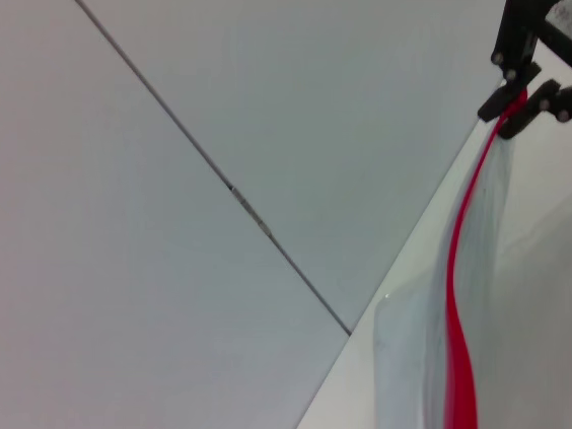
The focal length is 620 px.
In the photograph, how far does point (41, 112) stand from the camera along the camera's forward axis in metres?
0.329

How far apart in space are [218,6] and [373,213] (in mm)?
212

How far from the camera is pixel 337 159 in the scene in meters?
0.481

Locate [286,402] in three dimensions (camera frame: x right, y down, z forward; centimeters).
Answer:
(0.0, 13.9, 46.0)

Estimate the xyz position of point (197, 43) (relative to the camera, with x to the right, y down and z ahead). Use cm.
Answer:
(-5.6, -10.8, 38.9)

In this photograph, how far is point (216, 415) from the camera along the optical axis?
0.418 meters

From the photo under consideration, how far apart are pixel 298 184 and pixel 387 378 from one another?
0.154 meters

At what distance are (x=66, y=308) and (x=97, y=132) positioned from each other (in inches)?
3.98

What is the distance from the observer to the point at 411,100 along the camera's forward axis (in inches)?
21.16

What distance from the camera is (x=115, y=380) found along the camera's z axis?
0.367m

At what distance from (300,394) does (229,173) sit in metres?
0.180

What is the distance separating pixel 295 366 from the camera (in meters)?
0.465

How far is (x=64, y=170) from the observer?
1.115ft

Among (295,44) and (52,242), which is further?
(295,44)

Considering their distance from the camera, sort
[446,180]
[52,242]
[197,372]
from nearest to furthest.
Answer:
[52,242], [197,372], [446,180]

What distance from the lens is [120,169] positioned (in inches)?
14.22

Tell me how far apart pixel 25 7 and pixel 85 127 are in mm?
68

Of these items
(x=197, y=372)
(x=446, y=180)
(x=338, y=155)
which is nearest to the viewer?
(x=197, y=372)

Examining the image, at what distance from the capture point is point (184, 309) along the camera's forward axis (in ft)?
1.300

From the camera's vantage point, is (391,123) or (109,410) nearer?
(109,410)

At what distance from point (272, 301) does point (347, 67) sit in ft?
0.622

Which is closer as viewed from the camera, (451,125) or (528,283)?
(528,283)

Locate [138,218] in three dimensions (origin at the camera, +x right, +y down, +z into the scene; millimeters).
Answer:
(-89, 2, 371)
